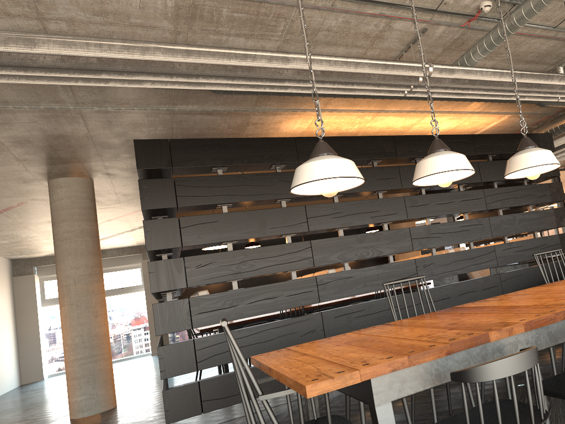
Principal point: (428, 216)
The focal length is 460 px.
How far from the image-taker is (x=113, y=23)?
314cm

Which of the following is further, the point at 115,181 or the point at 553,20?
the point at 115,181

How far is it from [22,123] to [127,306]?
34.3ft

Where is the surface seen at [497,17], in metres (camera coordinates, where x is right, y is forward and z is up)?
(0.60, 3.98, 1.72)

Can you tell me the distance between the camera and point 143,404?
586 cm

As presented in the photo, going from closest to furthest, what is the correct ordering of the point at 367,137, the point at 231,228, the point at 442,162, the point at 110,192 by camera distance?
1. the point at 442,162
2. the point at 231,228
3. the point at 367,137
4. the point at 110,192

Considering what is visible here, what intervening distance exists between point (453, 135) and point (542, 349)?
444cm

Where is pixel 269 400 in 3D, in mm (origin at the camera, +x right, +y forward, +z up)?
(-1556, 4521, -1811)

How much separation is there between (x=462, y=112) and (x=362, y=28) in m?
2.80

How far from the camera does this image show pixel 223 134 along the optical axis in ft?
18.4

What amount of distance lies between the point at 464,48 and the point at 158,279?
11.8 feet

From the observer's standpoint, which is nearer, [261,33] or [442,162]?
[442,162]

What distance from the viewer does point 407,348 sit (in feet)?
5.98

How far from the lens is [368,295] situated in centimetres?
521

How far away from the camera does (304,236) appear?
35.2ft

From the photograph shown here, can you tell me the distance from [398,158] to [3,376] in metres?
10.9

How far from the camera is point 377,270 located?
5260mm

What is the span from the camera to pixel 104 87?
156 inches

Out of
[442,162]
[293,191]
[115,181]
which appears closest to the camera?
[293,191]

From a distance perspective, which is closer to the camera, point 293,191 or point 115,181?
point 293,191

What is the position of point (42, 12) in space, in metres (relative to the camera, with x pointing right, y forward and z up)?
(-2.45, 2.91, 1.29)

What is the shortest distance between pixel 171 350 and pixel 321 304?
4.70 ft

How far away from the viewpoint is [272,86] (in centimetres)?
373
